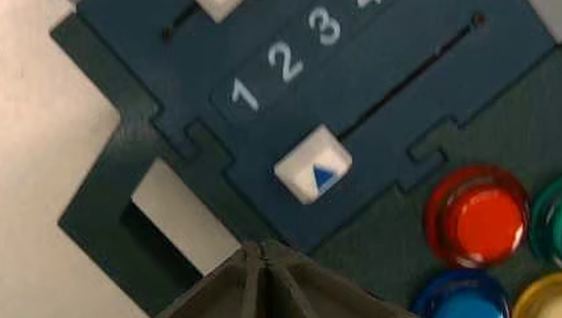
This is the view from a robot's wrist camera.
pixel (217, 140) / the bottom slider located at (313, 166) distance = 29 mm.
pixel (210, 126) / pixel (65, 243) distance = 130 mm.
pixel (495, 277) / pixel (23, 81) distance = 200 mm.
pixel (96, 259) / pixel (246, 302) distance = 84 mm.
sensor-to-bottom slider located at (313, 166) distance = 158 mm.
